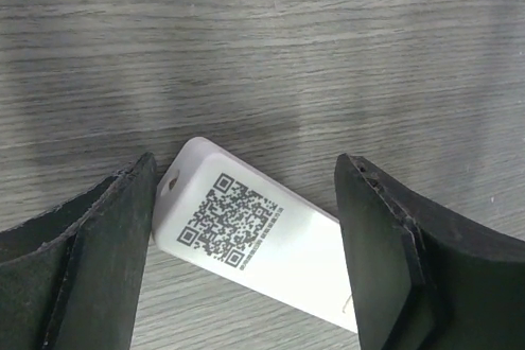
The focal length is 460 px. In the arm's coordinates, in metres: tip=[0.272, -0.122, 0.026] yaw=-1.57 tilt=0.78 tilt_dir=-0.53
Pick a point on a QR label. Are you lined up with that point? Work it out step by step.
QR label: at (235, 215)
Spot straight below the gripper: (253, 165)
Error right in the picture ≈ -0.008 m
Error up in the picture ≈ -0.015 m
Picture right, in the arm's axes = (cos(yaw), sin(yaw)) = (cos(-1.57), sin(-1.57)) = (0.001, -1.000)
Picture up, in the arm's axes = (-sin(yaw), cos(yaw)) = (1.000, 0.001)
Move = error right · picture right + error up · picture up = -0.008 · (0.001, -1.000) + (-0.015) · (1.000, 0.001) = (-0.015, 0.008) m
Goal = tip + move = (0.272, -0.122) + (-0.015, 0.008) = (0.257, -0.114) m
Distance to move = √((-0.015)² + 0.008²) = 0.017 m
Lined up (within 0.02 m)? 0.017 < 0.02, so yes
